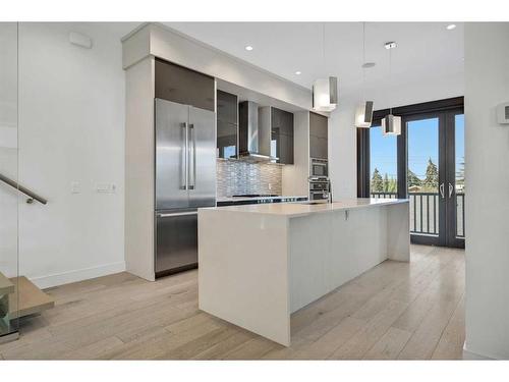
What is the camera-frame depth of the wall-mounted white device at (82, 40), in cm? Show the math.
Opposite edges: (69, 37), (92, 44)
True size parallel to the image plane ~ 27.0 cm
Apparent size = sqrt((92 - 69)**2 + (44 - 37)**2) = 24 px
Focal length ~ 310 px
Depth = focal length * true size / apparent size = 310 * 27.0 / 24 = 348.8 cm
